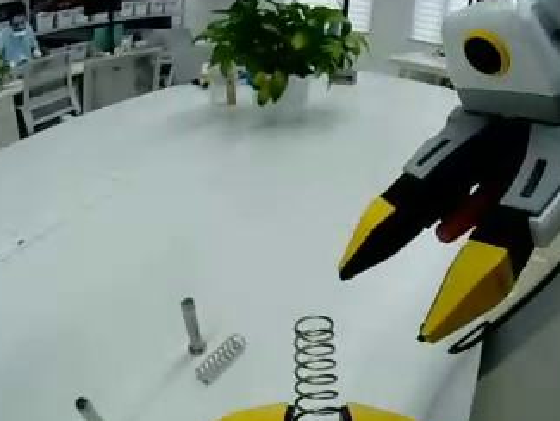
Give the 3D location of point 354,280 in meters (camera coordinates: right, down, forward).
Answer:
(0.080, 0.076, 0.386)

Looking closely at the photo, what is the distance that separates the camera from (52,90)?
8.111 feet

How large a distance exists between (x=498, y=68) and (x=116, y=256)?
43.0 centimetres

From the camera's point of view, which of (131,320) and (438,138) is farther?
(131,320)

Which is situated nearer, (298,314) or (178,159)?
(298,314)

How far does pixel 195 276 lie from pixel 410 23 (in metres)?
5.710

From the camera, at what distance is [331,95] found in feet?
4.053

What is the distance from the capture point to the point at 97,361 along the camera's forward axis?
0.925 feet

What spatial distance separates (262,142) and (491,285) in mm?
675

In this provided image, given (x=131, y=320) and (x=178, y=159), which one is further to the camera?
(x=178, y=159)

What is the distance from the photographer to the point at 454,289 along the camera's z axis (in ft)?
0.447

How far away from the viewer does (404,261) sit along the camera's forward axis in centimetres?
41.5

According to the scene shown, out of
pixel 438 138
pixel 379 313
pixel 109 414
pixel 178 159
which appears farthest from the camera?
pixel 178 159

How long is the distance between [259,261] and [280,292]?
57 millimetres

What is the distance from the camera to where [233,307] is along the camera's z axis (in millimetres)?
349

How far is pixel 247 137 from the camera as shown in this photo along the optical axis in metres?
0.801

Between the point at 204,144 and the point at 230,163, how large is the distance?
0.422 ft

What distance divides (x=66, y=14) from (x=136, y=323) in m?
5.720

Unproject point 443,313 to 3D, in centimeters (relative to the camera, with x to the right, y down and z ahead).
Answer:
(6.6, 4.1, 13.3)

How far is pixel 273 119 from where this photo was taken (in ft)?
3.053

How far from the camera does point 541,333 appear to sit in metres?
0.250

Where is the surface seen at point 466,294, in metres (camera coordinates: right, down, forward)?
(0.075, 0.033, 0.130)

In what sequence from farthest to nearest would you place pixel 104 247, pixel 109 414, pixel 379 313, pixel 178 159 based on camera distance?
pixel 178 159 → pixel 104 247 → pixel 379 313 → pixel 109 414
